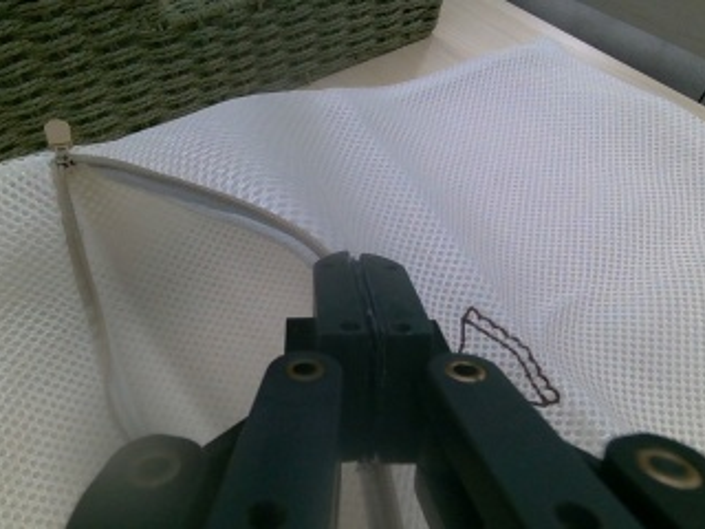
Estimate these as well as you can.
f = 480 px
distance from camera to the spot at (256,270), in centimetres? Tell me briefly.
The spot at (256,270) lies at roughly 16.2 centimetres from the camera.
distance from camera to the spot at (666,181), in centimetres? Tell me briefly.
The spot at (666,181) lies at roughly 30.2 centimetres from the camera.
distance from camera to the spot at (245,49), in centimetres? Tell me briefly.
The spot at (245,49) lies at roughly 29.8 centimetres from the camera.
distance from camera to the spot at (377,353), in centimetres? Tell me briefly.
The spot at (377,353) lies at roughly 8.2 centimetres from the camera.
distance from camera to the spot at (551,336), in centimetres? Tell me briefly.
The spot at (551,336) lies at roughly 23.5 centimetres from the camera.
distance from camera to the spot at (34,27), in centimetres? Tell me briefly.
The spot at (34,27) lies at roughly 22.2 centimetres from the camera.
